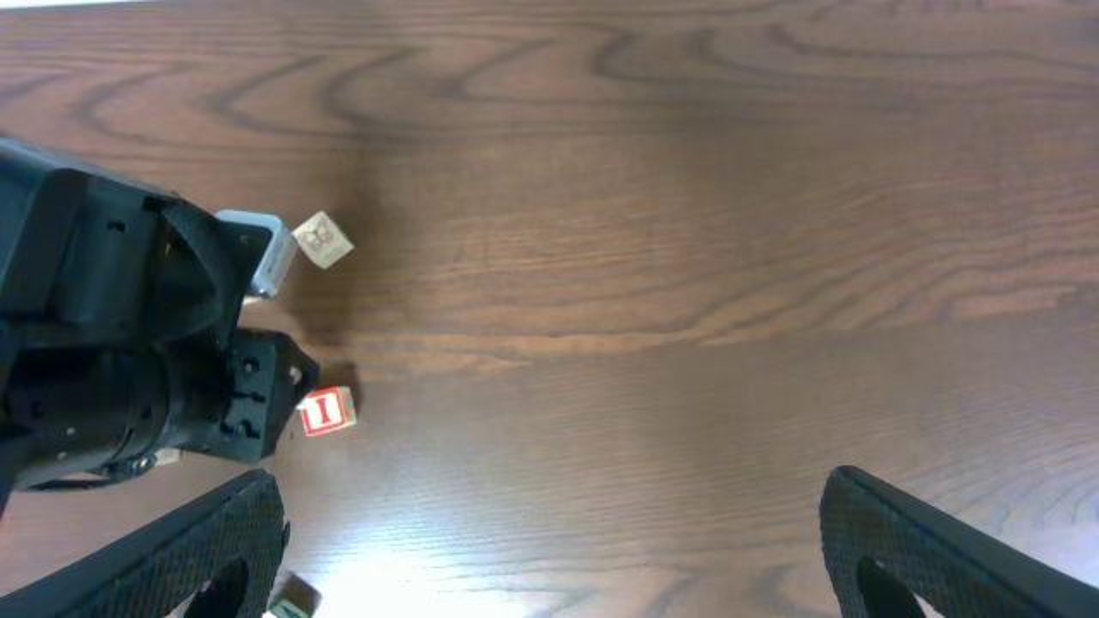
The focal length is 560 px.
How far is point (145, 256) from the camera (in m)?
0.206
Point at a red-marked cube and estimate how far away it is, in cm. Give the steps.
Pixel: (327, 409)
Edges: (302, 416), (352, 404)
Apparent size = √((352 - 302)² + (416 - 404)²) = 51 px
Real size ≈ 3.7 cm
Distance from the camera = focal length × real size / apparent size = 560 × 3.7 / 51 = 40.6 cm
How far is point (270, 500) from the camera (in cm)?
9.4
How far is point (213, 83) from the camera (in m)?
0.476
